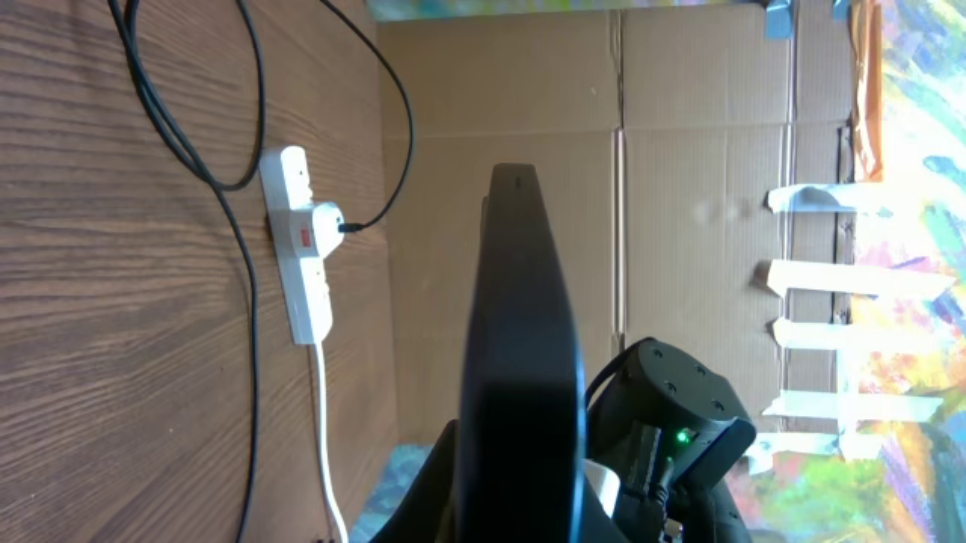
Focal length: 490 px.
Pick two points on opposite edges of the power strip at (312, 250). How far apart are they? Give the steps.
True size ≈ 20.0 cm
Edge pixels: (291, 147), (328, 330)
Size in the image = √((328 - 291)² + (330 - 147)²) = 187 px
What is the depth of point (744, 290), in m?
0.91
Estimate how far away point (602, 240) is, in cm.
91.1
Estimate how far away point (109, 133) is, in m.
0.29
